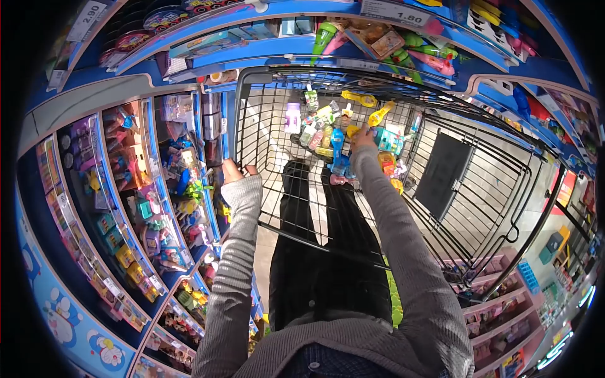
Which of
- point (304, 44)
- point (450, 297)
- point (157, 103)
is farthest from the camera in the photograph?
point (157, 103)

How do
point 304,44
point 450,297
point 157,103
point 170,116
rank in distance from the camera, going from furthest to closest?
point 170,116, point 157,103, point 304,44, point 450,297

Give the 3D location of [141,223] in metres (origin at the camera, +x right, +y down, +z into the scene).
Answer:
(-0.776, 0.147, 0.607)

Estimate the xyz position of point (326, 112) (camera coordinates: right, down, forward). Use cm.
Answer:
(4.2, -25.9, 61.2)

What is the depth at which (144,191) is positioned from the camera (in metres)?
0.56

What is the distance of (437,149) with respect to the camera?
1.791 ft

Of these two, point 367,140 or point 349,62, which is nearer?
point 349,62

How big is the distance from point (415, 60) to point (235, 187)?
1.786 ft

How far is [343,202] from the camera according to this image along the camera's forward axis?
646 mm

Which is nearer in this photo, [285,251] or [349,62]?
[349,62]

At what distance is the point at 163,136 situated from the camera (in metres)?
0.65

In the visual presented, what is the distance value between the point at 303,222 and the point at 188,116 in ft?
2.70

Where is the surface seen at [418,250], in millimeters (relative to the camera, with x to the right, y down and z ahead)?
(175, 101, 281)

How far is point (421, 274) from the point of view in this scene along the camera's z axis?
0.24 metres

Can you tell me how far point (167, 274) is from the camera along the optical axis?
2.548 feet

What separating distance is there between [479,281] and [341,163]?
5.611 feet

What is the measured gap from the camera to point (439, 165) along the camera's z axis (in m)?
0.53

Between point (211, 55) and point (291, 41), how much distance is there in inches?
9.07

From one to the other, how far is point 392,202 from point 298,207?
0.80 meters

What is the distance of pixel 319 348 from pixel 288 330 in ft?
0.28

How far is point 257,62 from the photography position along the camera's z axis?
16.11 inches

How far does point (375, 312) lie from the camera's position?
36.1cm
